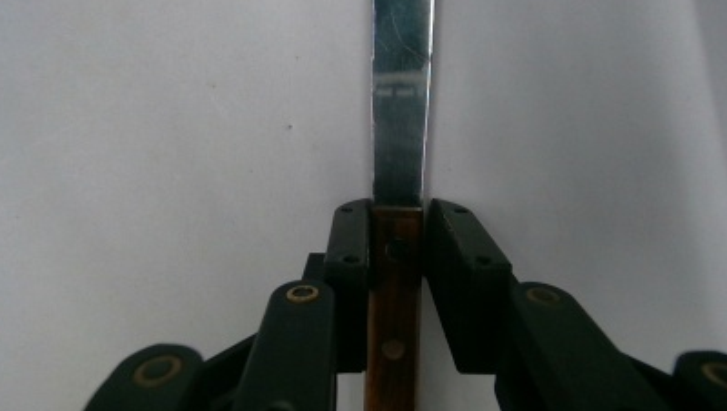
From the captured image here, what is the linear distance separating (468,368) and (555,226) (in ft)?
0.175

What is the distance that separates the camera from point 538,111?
9.9 cm

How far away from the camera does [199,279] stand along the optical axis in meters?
0.110

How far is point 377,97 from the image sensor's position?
0.279 ft

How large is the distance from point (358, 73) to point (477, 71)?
0.029 metres

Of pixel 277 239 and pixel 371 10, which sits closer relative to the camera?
pixel 371 10

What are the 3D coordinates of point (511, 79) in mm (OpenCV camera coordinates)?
(37, -31, 97)

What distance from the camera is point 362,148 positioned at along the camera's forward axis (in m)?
0.098

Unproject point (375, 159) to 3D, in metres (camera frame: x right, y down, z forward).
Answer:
(0.003, -0.010, 0.089)

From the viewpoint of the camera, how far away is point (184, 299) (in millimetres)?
111

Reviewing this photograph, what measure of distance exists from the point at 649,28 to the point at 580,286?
6.7cm

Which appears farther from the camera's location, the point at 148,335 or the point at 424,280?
the point at 148,335

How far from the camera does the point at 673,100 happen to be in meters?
0.098

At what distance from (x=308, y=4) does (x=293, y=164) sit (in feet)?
0.128

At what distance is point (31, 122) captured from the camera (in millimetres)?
101

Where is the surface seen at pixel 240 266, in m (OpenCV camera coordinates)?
(-0.034, 0.017, 0.109)

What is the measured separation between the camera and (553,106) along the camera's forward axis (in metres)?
0.099

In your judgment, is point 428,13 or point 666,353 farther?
point 666,353

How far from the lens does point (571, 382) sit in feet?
0.156

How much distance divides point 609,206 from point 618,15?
0.154 feet

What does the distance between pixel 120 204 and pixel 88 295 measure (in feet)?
0.098
